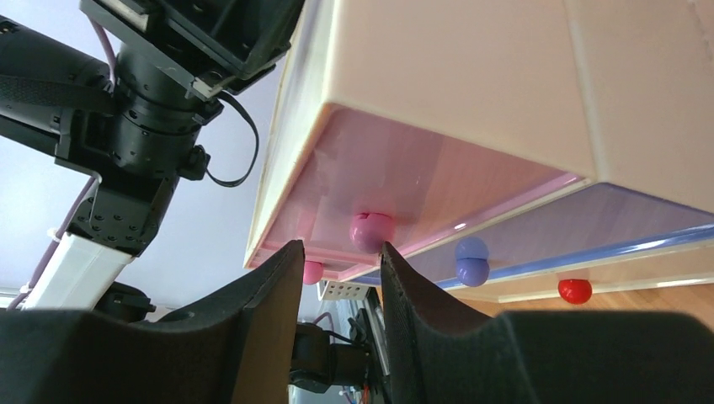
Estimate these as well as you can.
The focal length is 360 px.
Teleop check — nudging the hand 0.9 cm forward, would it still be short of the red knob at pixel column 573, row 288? yes
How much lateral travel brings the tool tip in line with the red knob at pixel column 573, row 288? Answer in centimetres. 14.5 cm right
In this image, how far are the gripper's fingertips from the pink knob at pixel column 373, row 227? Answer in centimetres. 1.7 cm
